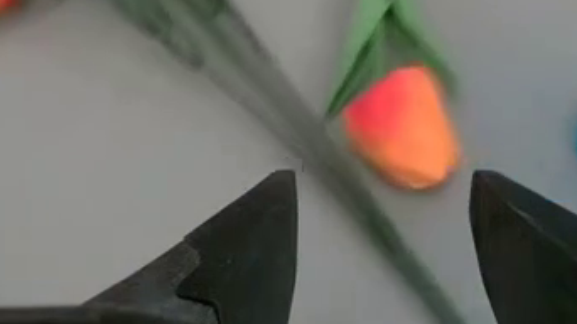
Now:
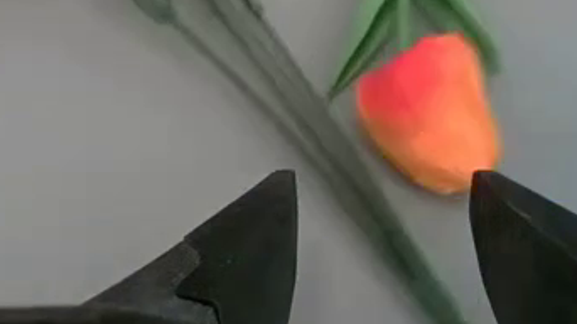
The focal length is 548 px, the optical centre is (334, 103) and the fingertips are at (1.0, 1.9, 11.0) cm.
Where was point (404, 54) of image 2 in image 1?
[379, 83]
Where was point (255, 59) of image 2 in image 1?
[267, 95]
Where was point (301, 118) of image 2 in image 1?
[304, 139]
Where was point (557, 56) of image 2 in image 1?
[507, 78]
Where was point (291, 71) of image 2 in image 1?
[294, 102]
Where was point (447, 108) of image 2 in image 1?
[416, 122]
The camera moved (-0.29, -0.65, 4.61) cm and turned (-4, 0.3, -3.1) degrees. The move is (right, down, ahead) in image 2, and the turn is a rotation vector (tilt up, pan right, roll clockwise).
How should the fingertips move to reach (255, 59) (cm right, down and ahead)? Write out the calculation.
In image 1: (267, 95)
Lens distortion: small
Without the rotation = (267, 95) rotated by (4, -0.3, 3.1) degrees = (265, 53)
Parallax in x = 265 - 255 = 10 px
Pixels from centre = 265 - 334 = -69 px
Depth = (focal length * move right - pixels from centre * move ahead) / parallax = (548 * (-0.29) - (-69) * 4.61) / 10 = (-158.92 - (-318.09)) / 10 = 159.17 / 10 = 15.9 cm
Right of the camera = (x - centre x) * depth / focal length = (255 - 334) * 15.9 / 548 = -2.3 cm
Down from the camera = (y - centre y) * depth / focal length = (59 - 103) * 15.9 / 548 = -1.3 cm
Offset = (right, down, depth) - fingertips = (-2.3, -1.3, 15.9) - (1.0, 1.9, 11.0) = (-3.3, -3.2, 4.9) cm
Between the fingers? no
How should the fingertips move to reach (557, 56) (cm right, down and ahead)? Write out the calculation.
In image 1: (507, 78)
Lens distortion: small
Without the rotation = (507, 78) rotated by (4, -0.3, 3.1) degrees = (507, 49)
Parallax in x = 507 - 557 = -50 px
Pixels from centre = 507 - 334 = 173 px
Depth = (focal length * move right - pixels from centre * move ahead) / parallax = (548 * (-0.29) - 173 * 4.61) / (-50) = (-158.92 - 797.53) / (-50) = -956.45 / (-50) = 19.1 cm
Right of the camera = (x - centre x) * depth / focal length = (557 - 334) * 19.1 / 548 = 7.8 cm
Down from the camera = (y - centre y) * depth / focal length = (56 - 103) * 19.1 / 548 = -1.6 cm
Offset = (right, down, depth) - fingertips = (7.8, -1.6, 19.1) - (1.0, 1.9, 11.0) = (6.8, -3.5, 8.1) cm
Between the fingers? no
